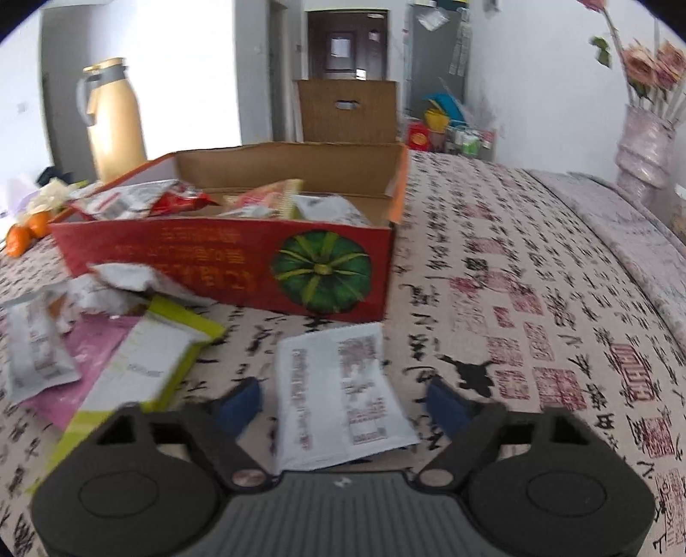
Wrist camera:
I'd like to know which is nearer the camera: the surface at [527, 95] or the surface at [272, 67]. The surface at [527, 95].
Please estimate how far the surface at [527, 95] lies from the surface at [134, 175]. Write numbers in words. One hundred sixty-six centimetres.
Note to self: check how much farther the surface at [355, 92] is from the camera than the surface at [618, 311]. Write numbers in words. Eighty centimetres.
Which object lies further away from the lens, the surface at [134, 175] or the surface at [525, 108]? The surface at [525, 108].
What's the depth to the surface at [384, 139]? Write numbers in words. One hundred ten centimetres.
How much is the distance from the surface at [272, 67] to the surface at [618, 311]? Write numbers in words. Three hundred ninety-one centimetres.
